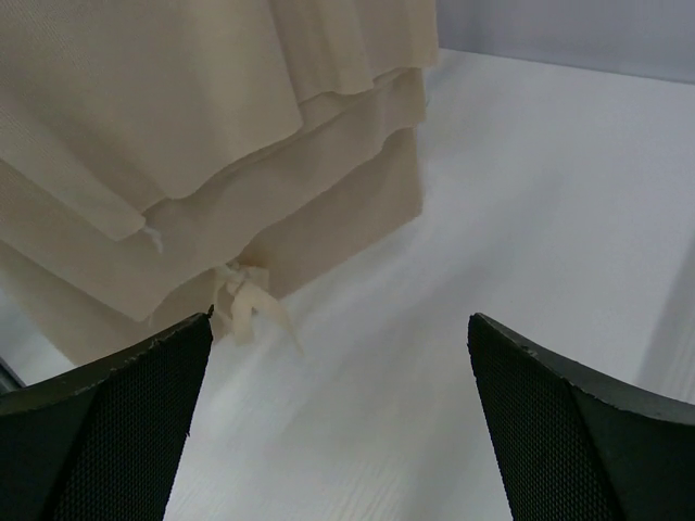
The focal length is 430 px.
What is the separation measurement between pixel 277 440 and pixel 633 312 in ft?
1.08

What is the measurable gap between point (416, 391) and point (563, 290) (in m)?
0.17

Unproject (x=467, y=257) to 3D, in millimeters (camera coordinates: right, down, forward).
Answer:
(122, -7, 431)

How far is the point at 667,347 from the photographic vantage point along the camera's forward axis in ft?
1.12

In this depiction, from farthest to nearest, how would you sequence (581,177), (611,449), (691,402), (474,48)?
(474,48)
(581,177)
(691,402)
(611,449)

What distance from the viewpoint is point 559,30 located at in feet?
1.85

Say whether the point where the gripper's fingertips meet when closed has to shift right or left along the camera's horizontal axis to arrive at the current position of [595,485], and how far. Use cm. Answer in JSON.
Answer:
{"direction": "right", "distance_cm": 4.8}

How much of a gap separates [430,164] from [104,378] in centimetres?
47.7

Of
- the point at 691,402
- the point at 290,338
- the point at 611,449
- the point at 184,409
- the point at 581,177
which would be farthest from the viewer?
the point at 581,177

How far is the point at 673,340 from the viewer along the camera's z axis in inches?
13.58

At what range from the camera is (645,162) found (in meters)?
0.45

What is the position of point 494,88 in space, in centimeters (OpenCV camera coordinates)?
(19.9, -23.8, 57.2)

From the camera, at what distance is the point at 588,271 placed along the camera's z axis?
39.4cm

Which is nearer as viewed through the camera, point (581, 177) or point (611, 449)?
point (611, 449)

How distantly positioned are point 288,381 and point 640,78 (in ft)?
1.82

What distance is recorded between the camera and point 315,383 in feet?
1.28

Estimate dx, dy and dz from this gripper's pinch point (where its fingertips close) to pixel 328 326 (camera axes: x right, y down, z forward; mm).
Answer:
(-15, 41, 271)

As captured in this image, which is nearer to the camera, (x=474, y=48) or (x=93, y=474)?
(x=93, y=474)

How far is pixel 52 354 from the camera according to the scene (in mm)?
474

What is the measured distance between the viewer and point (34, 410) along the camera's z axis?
68mm

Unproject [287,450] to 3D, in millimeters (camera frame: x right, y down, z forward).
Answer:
(-51, 159, 361)

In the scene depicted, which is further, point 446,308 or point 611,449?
point 446,308

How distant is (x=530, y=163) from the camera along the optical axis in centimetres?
48.4

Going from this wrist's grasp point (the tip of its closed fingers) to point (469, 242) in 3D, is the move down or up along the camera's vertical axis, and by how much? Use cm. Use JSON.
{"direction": "up", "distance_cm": 4.3}

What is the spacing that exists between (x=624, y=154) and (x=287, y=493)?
0.48m

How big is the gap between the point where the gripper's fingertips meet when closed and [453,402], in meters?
0.24

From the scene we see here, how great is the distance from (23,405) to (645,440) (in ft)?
0.33
